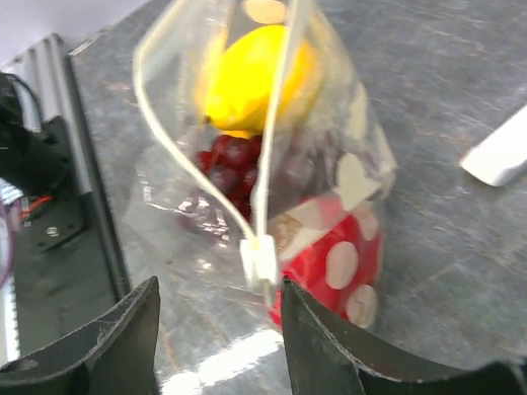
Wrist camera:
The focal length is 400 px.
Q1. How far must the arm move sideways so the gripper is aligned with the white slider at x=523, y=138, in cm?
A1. 21.4 centimeters right.

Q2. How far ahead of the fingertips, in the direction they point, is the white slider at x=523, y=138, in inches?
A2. 5.9 inches.

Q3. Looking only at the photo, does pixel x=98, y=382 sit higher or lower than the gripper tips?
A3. Lower.

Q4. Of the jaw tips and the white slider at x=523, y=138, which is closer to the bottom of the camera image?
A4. The jaw tips.

